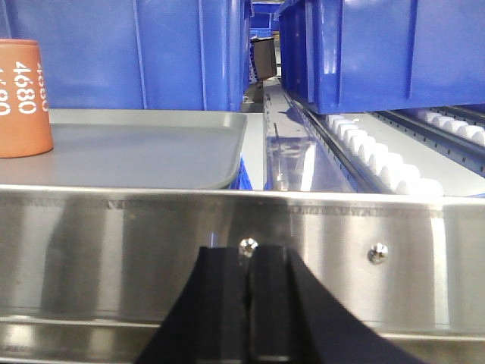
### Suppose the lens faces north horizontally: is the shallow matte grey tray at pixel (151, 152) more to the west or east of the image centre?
West.

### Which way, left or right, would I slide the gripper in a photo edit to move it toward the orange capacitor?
Left.

